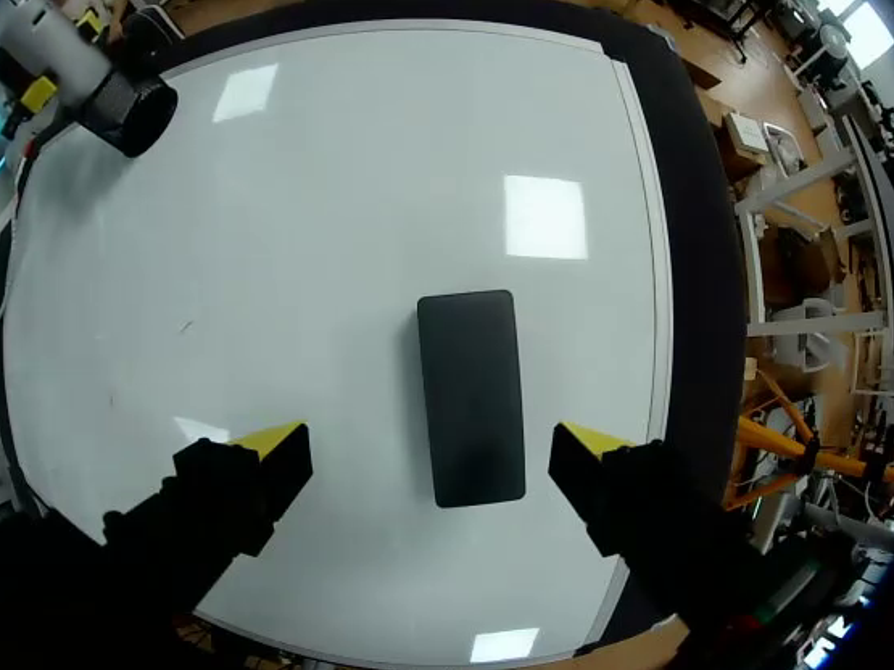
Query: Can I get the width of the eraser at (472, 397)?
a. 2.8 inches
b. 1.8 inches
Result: b. 1.8 inches
